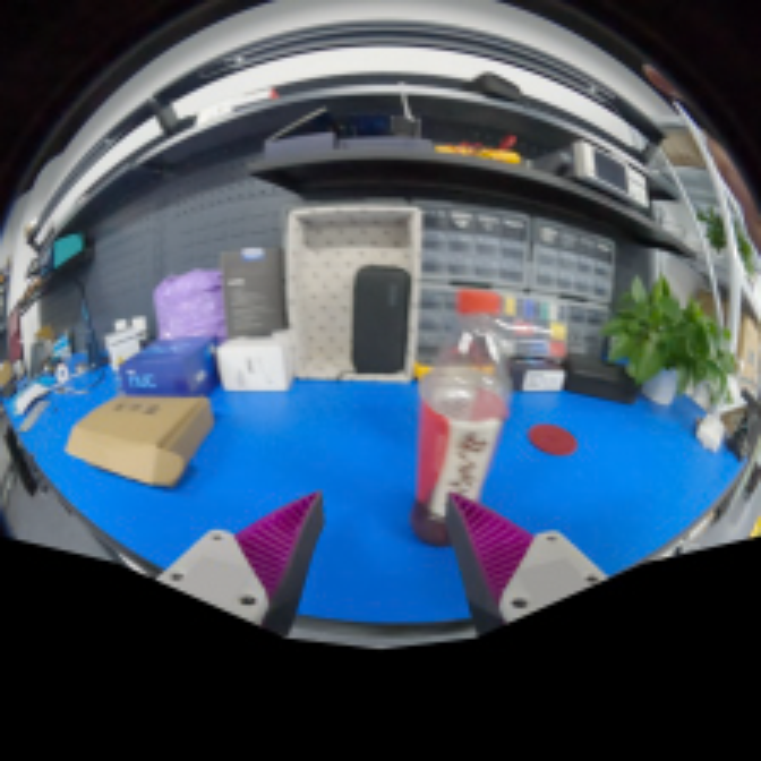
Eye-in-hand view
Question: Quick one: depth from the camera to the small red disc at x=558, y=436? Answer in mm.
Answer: It's about 416 mm away.

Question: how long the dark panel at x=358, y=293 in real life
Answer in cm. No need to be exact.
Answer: Around 21 cm long.

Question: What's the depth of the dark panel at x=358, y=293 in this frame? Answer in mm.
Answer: Somewhere near 544 mm.

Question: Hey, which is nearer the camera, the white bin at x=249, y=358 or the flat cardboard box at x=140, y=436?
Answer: Closer: the flat cardboard box

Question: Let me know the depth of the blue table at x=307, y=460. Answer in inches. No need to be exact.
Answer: It's 15 in away.

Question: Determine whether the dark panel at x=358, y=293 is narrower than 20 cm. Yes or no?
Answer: Yes

